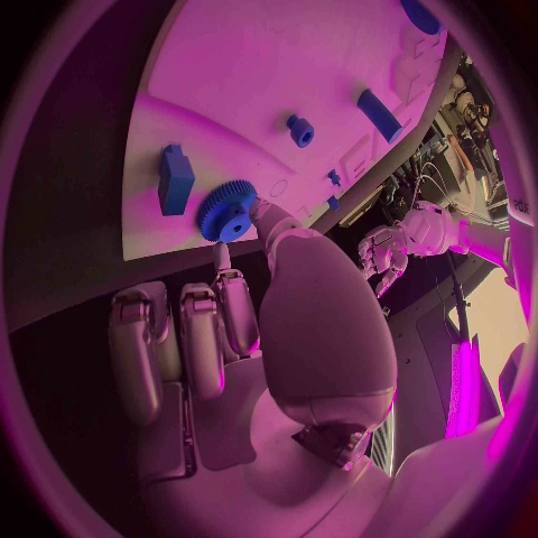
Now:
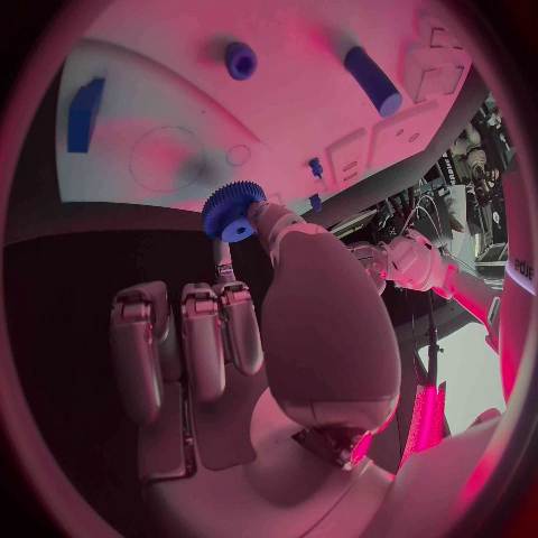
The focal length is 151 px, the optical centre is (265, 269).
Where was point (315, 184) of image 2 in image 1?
[332, 188]
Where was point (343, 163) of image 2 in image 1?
[354, 165]
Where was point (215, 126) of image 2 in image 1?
[265, 171]
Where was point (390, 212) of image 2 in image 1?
[396, 184]
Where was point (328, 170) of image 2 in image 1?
[343, 175]
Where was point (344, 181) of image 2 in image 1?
[355, 178]
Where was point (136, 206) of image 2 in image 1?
[191, 250]
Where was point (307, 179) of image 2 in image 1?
[326, 187]
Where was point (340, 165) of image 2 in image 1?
[351, 168]
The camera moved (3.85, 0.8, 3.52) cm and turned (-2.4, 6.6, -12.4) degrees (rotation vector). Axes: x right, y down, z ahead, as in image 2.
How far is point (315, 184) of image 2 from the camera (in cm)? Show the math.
In image 1: (332, 188)
Lens distortion: too large to triangulate
Depth by eye: about 23.2 cm
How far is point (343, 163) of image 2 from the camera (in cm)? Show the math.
In image 1: (354, 165)
Lens distortion: too large to triangulate
Depth by eye: about 17.5 cm
